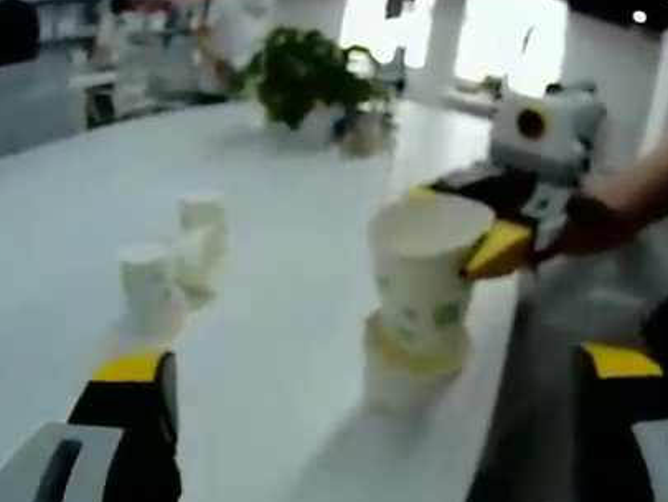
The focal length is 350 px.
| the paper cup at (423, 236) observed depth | 182 mm |
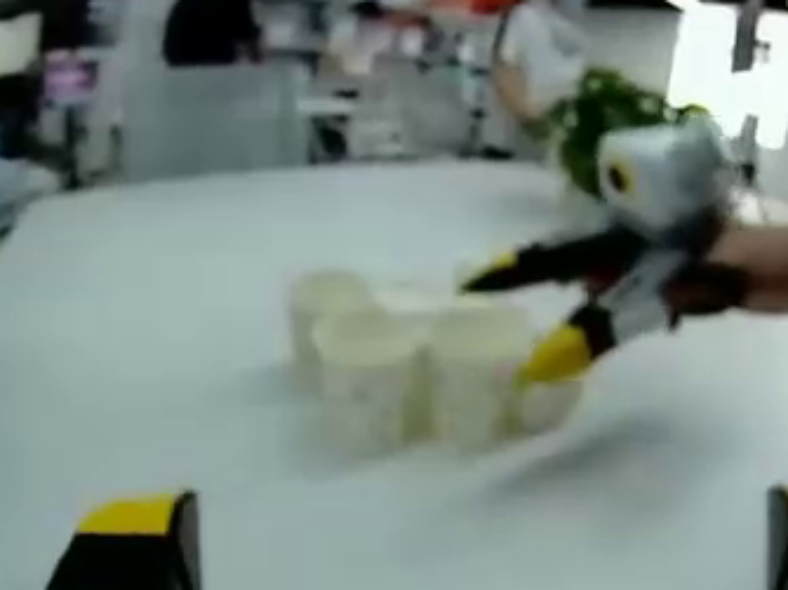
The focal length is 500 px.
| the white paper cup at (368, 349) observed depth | 309 mm |
